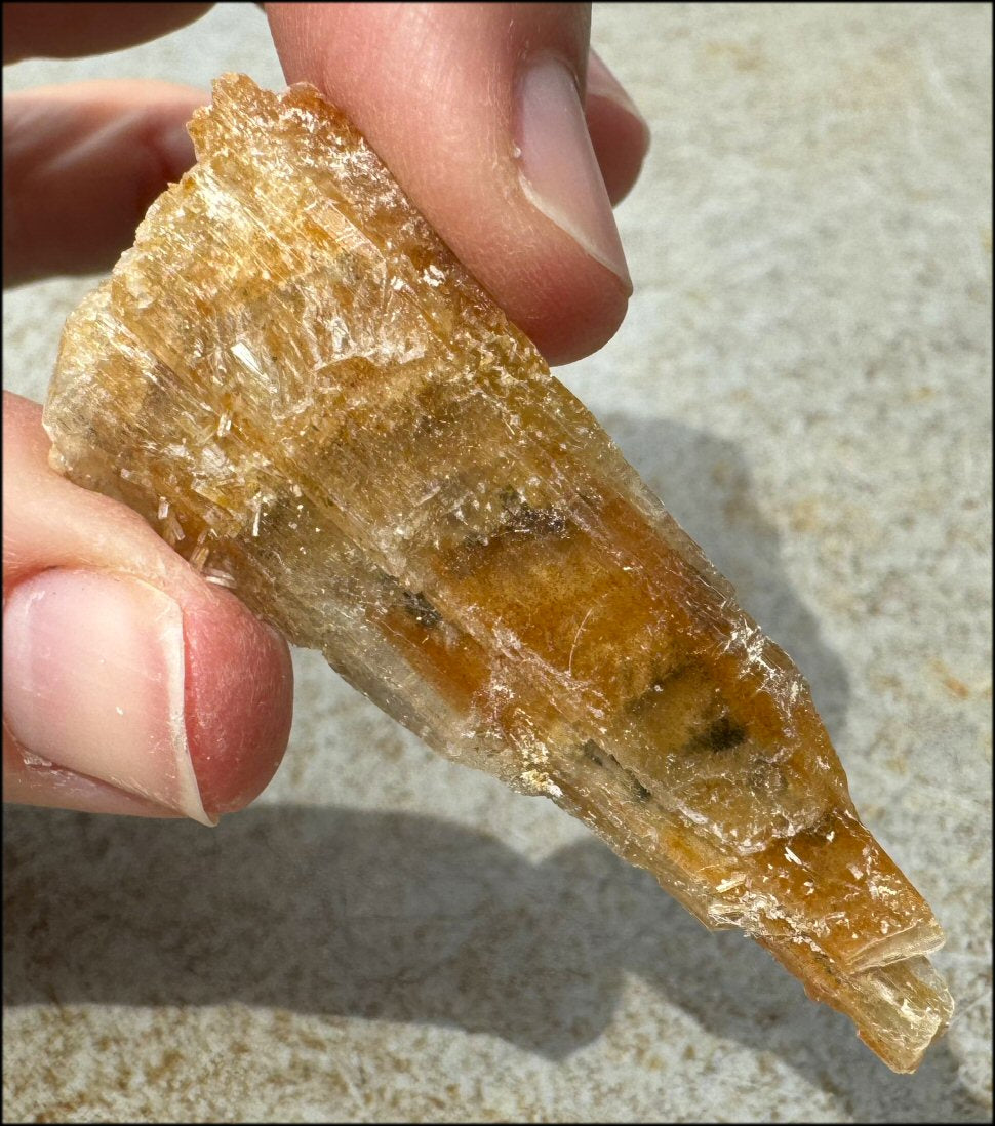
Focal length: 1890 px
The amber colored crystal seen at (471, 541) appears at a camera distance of 106 mm.
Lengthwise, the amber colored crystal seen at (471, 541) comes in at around 64 mm.
